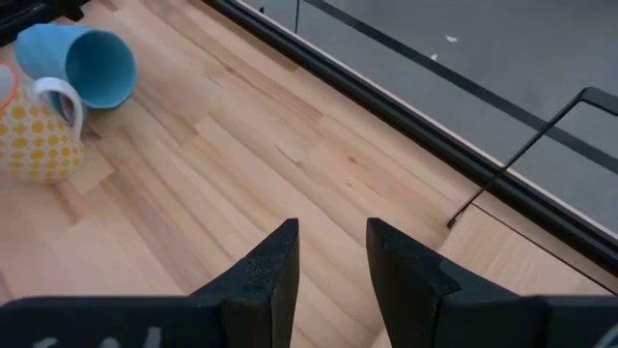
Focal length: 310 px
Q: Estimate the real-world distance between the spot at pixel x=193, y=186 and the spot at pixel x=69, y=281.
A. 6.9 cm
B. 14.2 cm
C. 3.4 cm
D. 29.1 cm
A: B
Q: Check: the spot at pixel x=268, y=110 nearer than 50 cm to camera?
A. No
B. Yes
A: B
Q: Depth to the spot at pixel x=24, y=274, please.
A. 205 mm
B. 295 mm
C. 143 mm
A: B
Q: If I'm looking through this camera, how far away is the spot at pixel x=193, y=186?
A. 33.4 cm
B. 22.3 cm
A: A
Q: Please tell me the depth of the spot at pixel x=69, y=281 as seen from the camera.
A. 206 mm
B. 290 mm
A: B
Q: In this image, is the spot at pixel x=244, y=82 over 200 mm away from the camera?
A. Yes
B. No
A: A
